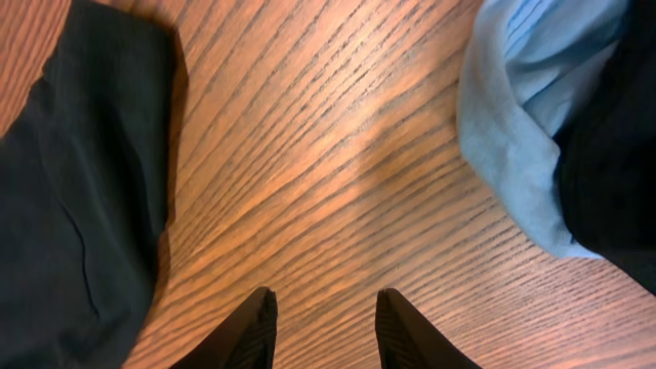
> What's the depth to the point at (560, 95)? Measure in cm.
10.7 centimeters
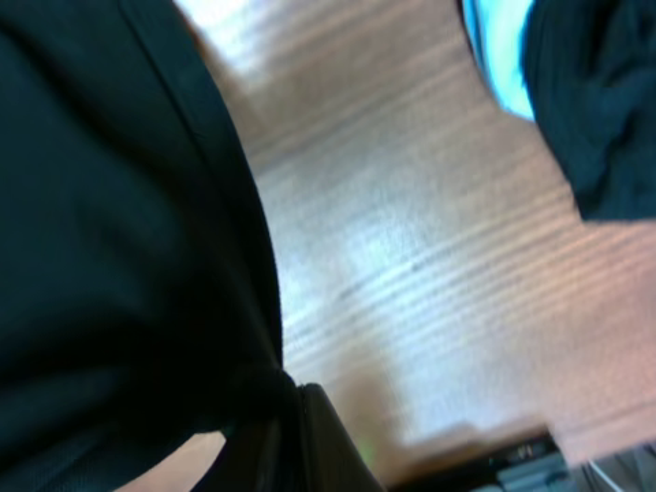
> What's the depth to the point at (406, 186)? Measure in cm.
24.3 centimeters
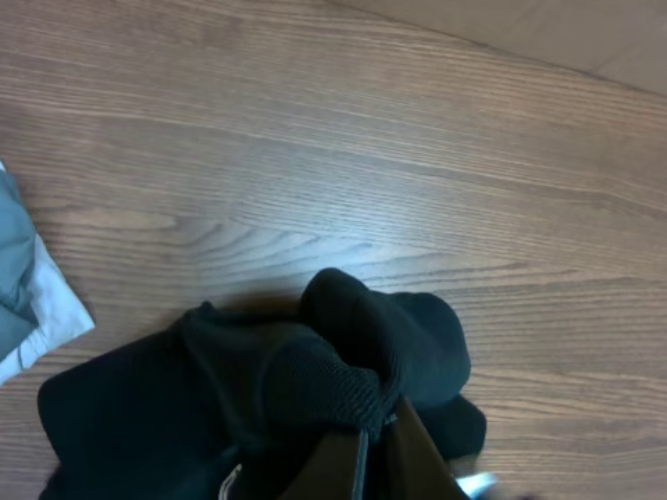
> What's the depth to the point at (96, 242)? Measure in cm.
40.9 centimeters
